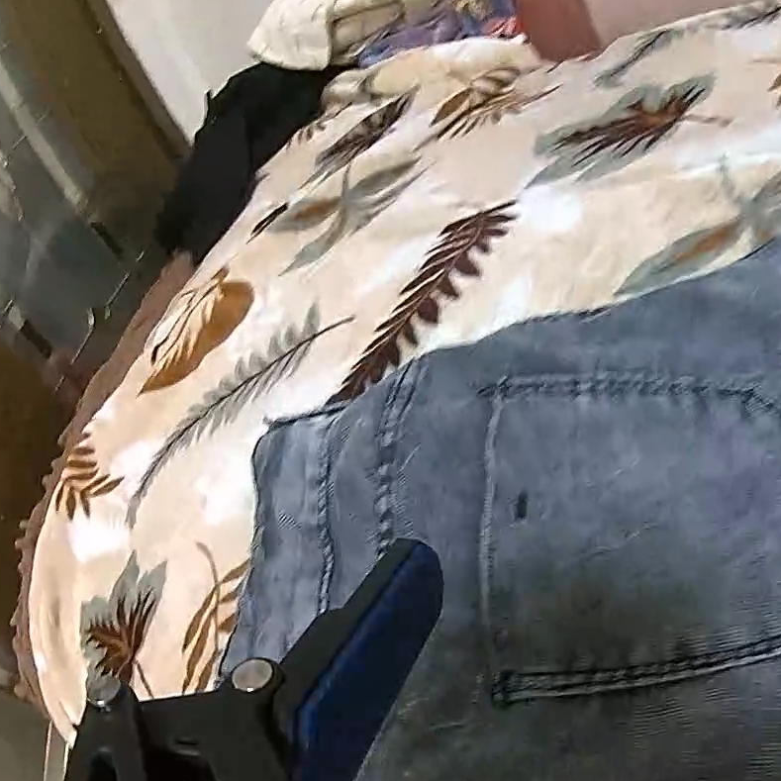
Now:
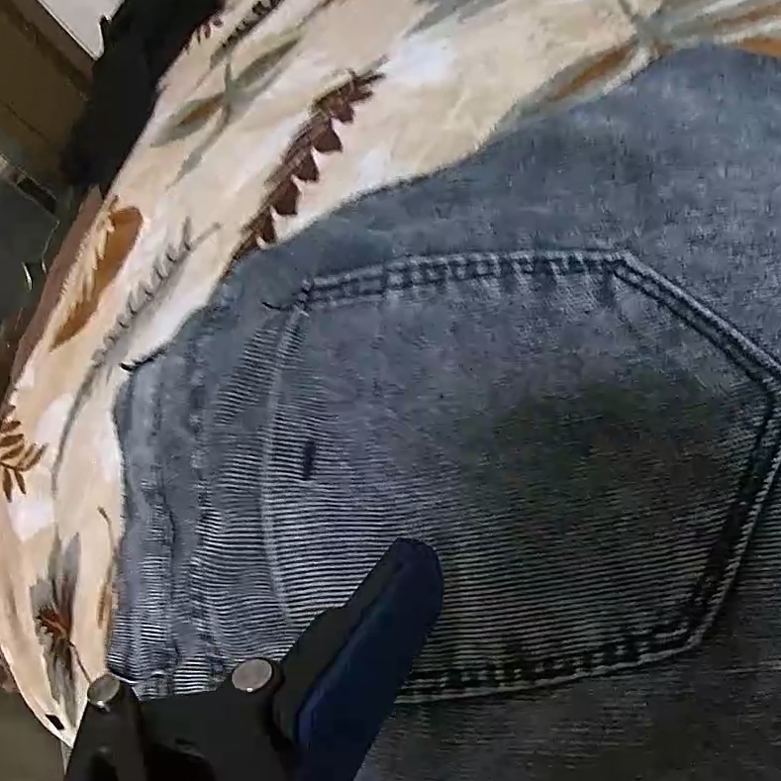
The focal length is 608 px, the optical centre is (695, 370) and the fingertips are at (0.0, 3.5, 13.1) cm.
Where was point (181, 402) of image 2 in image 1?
[366, 456]
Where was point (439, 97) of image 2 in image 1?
[574, 246]
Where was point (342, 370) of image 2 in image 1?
[543, 447]
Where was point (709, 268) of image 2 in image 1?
out of view
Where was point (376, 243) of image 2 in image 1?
[563, 357]
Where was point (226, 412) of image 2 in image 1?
[422, 468]
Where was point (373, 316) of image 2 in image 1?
[568, 410]
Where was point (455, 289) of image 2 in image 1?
[635, 399]
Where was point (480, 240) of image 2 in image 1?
[651, 366]
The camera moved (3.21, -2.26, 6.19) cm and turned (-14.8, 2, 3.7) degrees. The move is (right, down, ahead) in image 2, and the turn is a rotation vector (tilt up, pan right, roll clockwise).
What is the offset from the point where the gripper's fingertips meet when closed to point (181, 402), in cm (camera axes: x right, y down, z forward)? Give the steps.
Same point in image 1: (366, 456)
Lens distortion: too large to triangulate
Estimated depth ≈ 14.6 cm
Right of the camera ≈ -16.9 cm
Down from the camera ≈ 1.0 cm
Offset = (right, down, depth) - fingertips = (-16.9, 1.0, 14.6) - (0.0, 3.5, 13.1) = (-16.9, -2.5, 1.5) cm
Would the fingertips close on that exact spot? no
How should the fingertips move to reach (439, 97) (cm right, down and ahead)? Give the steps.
Same point in image 1: (574, 246)
Lens distortion: too large to triangulate
Estimated depth ≈ 25.0 cm
Right of the camera ≈ -12.2 cm
Down from the camera ≈ -13.0 cm
Offset = (right, down, depth) - fingertips = (-12.2, -13.0, 25.0) - (0.0, 3.5, 13.1) = (-12.2, -16.5, 11.9) cm
Would the fingertips close on that exact spot? no
